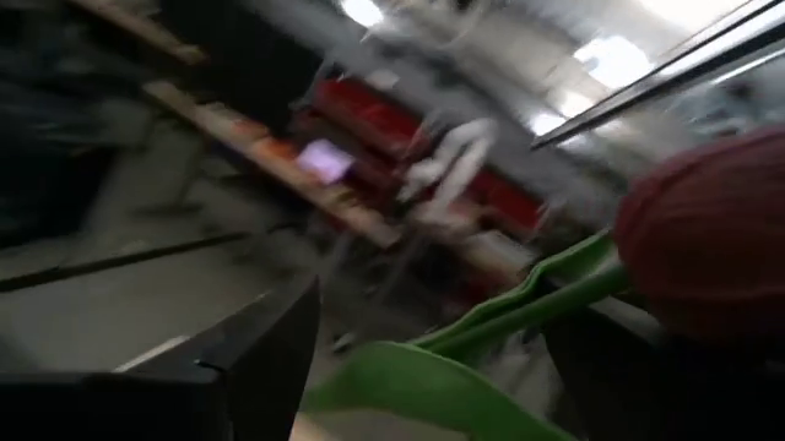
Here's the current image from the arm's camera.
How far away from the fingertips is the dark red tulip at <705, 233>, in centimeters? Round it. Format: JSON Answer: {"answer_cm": 7}
